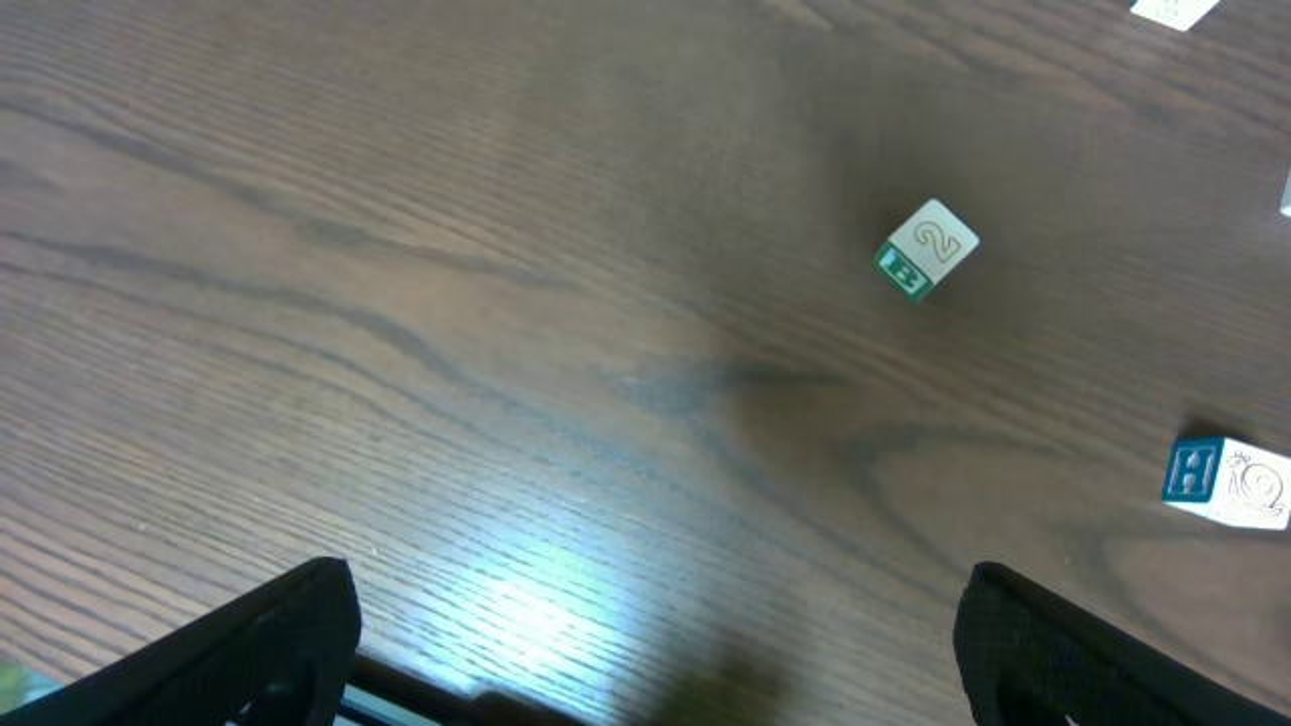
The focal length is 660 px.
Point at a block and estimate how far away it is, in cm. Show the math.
Pixel: (1225, 476)
Opposite edges: (1219, 520), (1244, 443)
Size in pixels = sqrt((1244 - 1219)^2 + (520 - 443)^2) = 81 px
Physical size ≈ 3.4 cm
Distance = focal length * physical size / size in pixels = 660 * 3.4 / 81 = 27.7 cm
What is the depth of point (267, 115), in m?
0.36
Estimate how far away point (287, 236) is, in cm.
34.8
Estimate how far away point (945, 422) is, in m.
0.31
